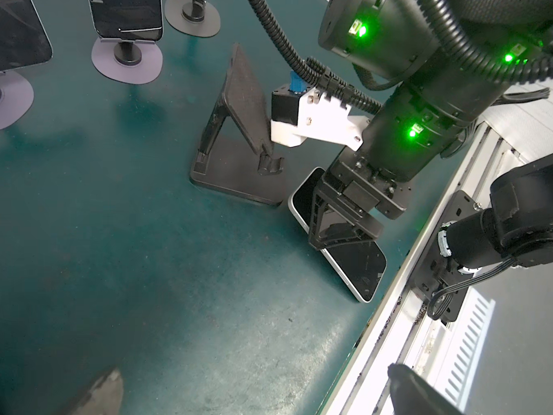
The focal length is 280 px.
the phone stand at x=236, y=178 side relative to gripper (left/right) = Left.
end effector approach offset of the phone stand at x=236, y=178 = 25.8 centimeters.
